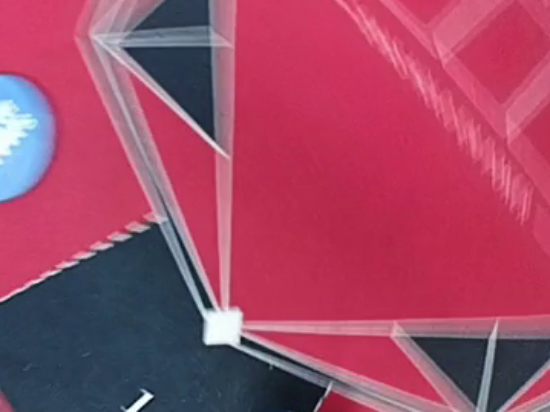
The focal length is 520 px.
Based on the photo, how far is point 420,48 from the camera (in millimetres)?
172

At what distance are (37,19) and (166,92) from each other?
57 mm

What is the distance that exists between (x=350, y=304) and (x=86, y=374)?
10.1 cm

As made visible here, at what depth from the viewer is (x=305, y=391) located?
18.1 centimetres

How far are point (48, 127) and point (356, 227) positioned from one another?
0.113m

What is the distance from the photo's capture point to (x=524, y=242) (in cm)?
17.7

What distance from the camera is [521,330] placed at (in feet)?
0.590

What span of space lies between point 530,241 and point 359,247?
0.066 metres

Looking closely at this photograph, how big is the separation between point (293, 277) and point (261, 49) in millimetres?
78

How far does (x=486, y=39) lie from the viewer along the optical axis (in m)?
0.171

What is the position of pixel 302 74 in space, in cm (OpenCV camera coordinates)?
(1.0, -4.4, 17.2)

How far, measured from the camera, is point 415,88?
0.566 ft

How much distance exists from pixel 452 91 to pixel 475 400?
0.375 feet

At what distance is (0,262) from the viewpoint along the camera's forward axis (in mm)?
176

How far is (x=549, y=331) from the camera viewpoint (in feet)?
0.590

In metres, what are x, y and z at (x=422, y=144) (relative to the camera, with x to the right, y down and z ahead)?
(0.050, -0.021, 0.174)

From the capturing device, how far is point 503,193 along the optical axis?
6.92 inches

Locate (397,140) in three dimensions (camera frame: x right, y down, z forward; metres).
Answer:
(0.042, -0.023, 0.174)
